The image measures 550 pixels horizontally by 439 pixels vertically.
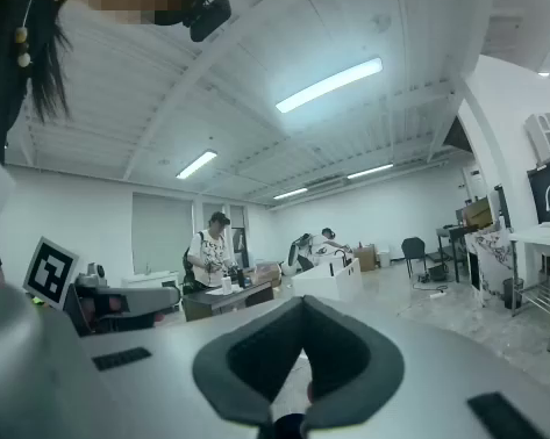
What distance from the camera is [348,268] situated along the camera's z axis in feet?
8.55

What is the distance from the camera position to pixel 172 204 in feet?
13.33

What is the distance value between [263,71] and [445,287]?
365.5 centimetres

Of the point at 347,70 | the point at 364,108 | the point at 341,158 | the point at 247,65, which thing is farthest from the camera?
the point at 341,158

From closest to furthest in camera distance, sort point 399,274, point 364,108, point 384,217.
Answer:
1. point 364,108
2. point 399,274
3. point 384,217

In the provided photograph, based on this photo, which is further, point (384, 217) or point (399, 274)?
point (384, 217)

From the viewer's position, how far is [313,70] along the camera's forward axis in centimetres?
152.8

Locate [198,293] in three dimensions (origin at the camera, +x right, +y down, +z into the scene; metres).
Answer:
(-0.734, 0.691, 1.568)

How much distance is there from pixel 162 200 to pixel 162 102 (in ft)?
8.83

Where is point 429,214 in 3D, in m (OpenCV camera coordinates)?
(4.141, -0.108, 3.634)

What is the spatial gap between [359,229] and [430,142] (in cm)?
297.7

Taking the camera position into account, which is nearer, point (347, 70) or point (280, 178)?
point (347, 70)

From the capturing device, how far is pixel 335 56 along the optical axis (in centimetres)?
132.8

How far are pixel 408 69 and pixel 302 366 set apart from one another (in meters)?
3.38

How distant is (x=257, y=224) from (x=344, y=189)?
293.2 centimetres

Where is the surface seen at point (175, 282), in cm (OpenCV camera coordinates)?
(-195.8, 122.0, 317.2)

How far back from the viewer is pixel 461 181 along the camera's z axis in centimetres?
312.1

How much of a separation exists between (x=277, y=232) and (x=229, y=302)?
14.883ft

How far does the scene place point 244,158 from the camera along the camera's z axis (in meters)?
3.34

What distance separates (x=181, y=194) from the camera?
4270 millimetres

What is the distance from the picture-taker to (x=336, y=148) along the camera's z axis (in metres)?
3.26

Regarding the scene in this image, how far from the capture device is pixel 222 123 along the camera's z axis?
230.3 cm
